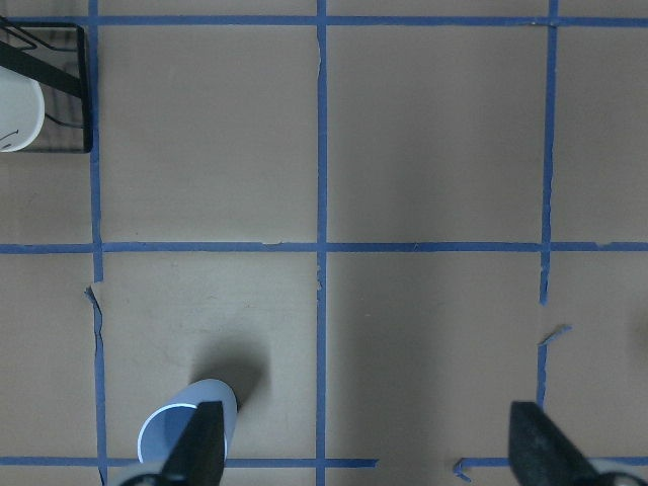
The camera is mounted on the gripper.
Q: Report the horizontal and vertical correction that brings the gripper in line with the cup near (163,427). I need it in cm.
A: left by 17.1, then down by 14.9
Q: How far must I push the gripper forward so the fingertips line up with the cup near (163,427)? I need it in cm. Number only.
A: 27.2
